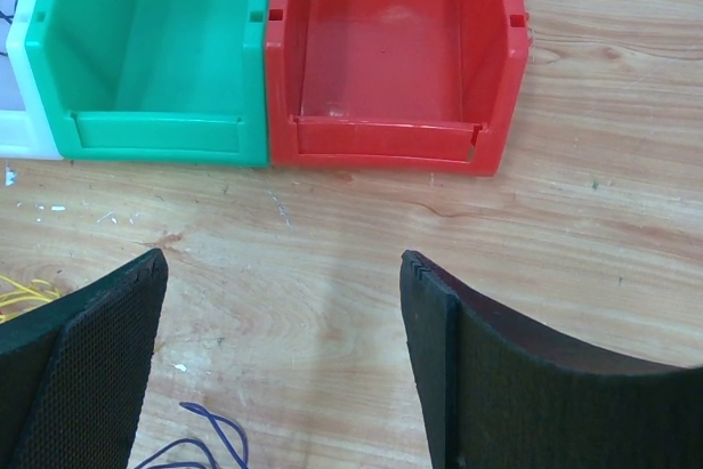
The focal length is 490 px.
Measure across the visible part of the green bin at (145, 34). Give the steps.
Real span ~ 12.0 cm
Opposite edges: (26, 40), (262, 47)
Span in pixels = sqrt((262 - 26)**2 + (47 - 40)**2) = 236 px
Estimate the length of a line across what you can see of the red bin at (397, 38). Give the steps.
Real span ~ 12.1 cm
Opposite edges: (265, 51), (527, 51)
Span in pixels = 527 - 265 = 262 px
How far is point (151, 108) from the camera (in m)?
0.315
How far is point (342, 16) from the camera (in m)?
0.323
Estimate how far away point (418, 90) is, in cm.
30.3
